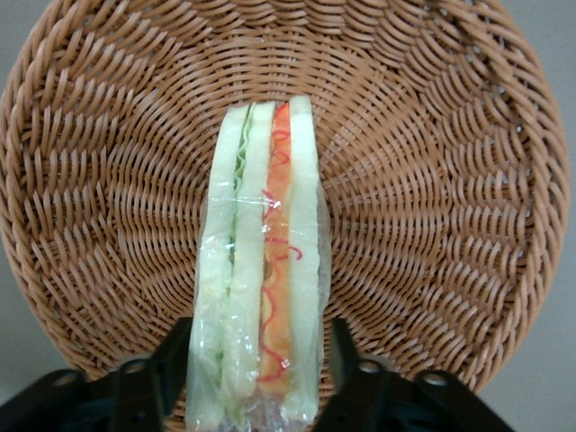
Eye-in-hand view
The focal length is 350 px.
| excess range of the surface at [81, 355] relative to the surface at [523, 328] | 34 mm |
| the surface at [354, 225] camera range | 214 mm |
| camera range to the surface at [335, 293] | 229 mm |
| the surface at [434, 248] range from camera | 216 mm |
